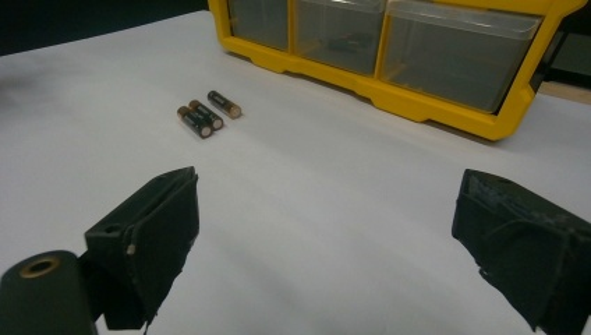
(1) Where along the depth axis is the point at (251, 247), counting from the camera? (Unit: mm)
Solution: Looks like 196 mm.
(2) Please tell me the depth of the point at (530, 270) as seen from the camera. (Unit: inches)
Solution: Estimated at 2.6 in.
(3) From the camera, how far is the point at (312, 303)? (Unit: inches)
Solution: It's roughly 6.6 in from the lens.
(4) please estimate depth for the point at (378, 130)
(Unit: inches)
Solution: Roughly 11.7 in.
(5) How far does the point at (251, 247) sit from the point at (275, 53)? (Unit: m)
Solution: That's roughly 0.277 m.
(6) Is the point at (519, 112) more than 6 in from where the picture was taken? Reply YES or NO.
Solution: YES
